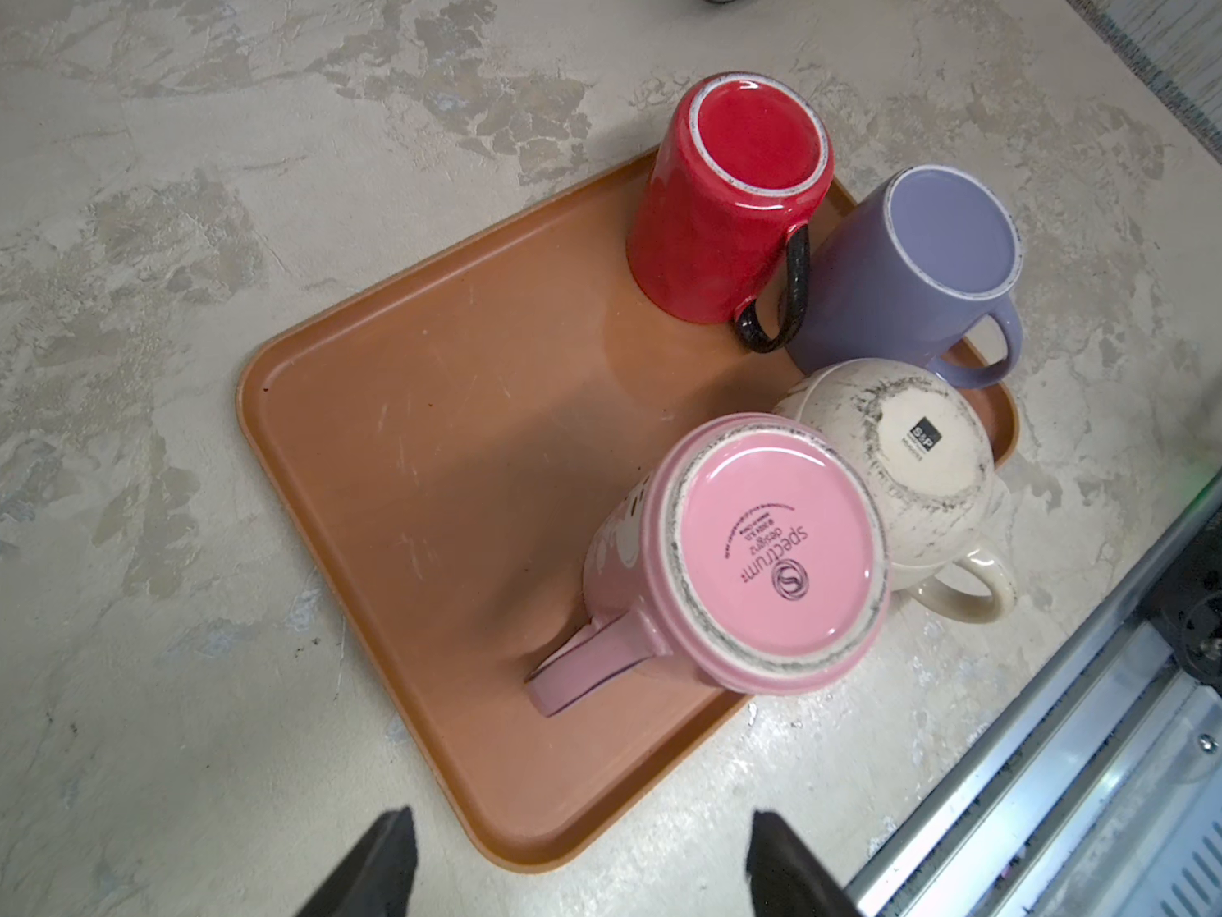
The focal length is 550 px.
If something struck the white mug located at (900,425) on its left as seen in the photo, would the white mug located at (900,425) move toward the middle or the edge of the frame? The edge.
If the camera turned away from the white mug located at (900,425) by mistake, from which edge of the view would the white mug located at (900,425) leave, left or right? Right.
